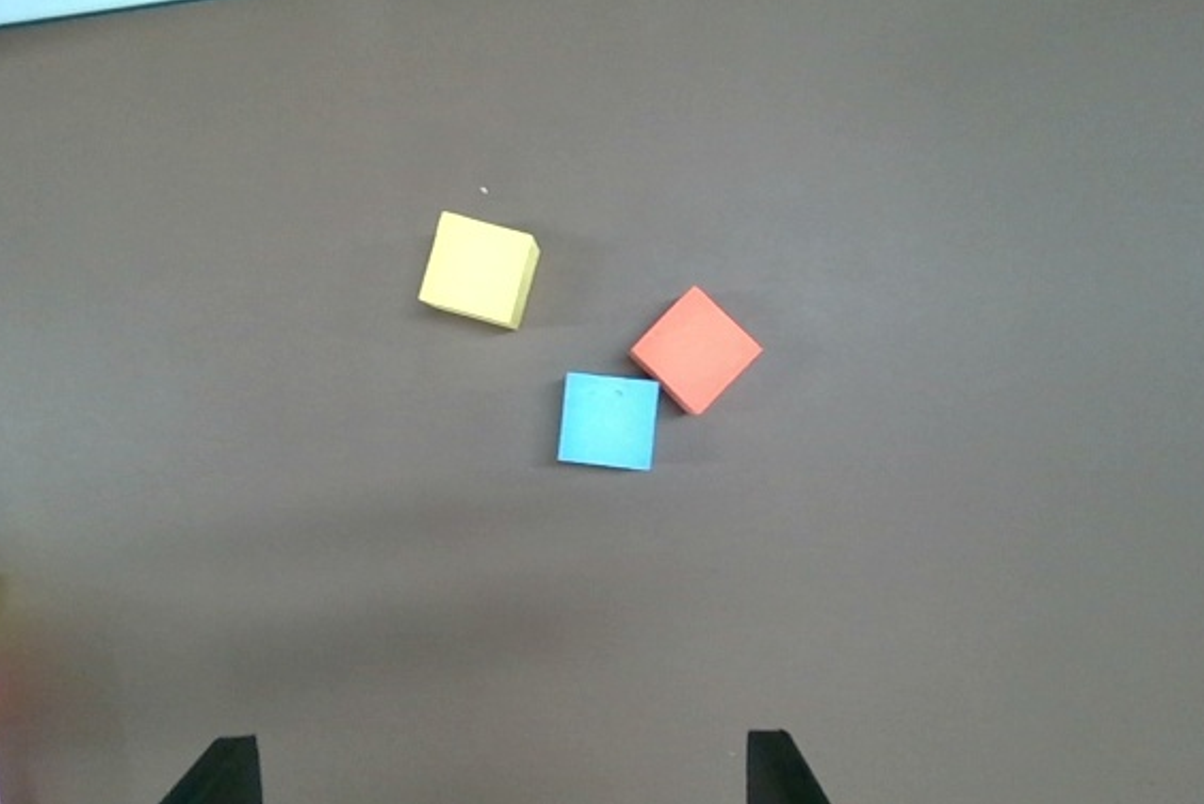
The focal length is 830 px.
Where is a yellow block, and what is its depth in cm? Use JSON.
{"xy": [480, 271], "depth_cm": 54.2}
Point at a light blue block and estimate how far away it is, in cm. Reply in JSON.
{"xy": [608, 410], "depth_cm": 54.4}
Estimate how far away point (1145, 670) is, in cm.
58.9
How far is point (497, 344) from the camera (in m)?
0.60
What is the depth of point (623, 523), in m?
0.61
